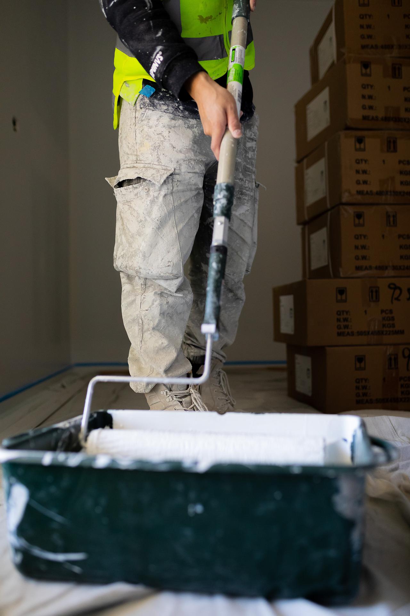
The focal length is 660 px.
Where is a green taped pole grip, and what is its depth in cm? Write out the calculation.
Position in the image: (214, 286)
Edges: (214, 338), (218, 246)
Size in the image = √((218 − 214)² + (338 − 246)²) = 92 px
Actual size ≈ 19.1 cm
Distance = focal length × actual size ÷ size in the image = 660 × 19.1 ÷ 92 = 137.0 cm
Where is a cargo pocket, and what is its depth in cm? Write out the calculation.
Position in the image: (145, 223)
Edges: (141, 163), (151, 278)
Size in the image = √((151 − 141)² + (278 − 163)²) = 115 px
Actual size ≈ 31.9 cm
Distance = focal length × actual size ÷ size in the image = 660 × 31.9 ÷ 115 = 183.1 cm
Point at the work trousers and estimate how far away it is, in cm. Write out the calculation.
Position in the image: (176, 235)
Edges: (176, 100), (176, 376)
Size in the image = 376 − 100 = 276 px
Actual size ≈ 78.1 cm
Distance = focal length × actual size ÷ size in the image = 660 × 78.1 ÷ 276 = 186.8 cm
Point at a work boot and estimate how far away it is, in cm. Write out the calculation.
Position in the image: (174, 398)
Edges: (145, 395), (203, 402)
Size in the image = √((203 − 145)² + (402 − 395)²) = 58 px
Actual size ≈ 16.4 cm
Distance = focal length × actual size ÷ size in the image = 660 × 16.4 ÷ 58 = 186.6 cm
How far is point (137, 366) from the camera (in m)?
1.925
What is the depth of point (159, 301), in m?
1.867
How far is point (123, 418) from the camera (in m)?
1.419
